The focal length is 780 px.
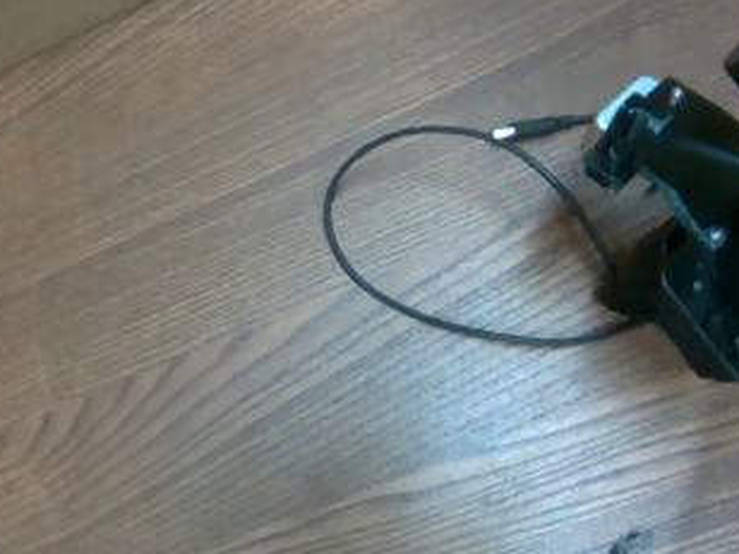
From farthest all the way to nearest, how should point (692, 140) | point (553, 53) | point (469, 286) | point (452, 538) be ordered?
1. point (553, 53)
2. point (469, 286)
3. point (452, 538)
4. point (692, 140)

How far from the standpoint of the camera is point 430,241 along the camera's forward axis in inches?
19.82

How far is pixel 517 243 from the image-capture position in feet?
1.641

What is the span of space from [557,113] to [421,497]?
253 millimetres

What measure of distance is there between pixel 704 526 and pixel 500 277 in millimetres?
176

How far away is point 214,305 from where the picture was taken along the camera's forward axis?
1.642 feet

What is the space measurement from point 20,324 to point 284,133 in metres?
0.223

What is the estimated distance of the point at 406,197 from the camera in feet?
1.678

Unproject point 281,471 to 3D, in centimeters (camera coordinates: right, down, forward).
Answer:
(-5.4, 11.9, 47.2)

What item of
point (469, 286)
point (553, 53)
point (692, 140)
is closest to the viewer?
point (692, 140)

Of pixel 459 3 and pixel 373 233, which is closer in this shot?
pixel 373 233

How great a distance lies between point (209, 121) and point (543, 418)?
0.290m

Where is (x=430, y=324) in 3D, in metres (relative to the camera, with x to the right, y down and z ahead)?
(0.035, 0.030, 0.490)

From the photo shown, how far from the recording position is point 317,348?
0.490 meters

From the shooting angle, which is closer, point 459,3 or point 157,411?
point 157,411

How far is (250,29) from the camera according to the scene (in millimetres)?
549

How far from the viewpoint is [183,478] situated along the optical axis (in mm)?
473

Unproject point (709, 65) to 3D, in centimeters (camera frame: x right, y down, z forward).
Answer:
(20.3, -12.8, 52.1)

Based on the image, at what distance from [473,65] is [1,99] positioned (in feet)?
1.110

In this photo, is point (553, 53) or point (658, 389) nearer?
point (658, 389)

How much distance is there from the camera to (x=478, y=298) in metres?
0.493

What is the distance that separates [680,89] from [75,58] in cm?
39.9

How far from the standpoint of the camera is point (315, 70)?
538 millimetres
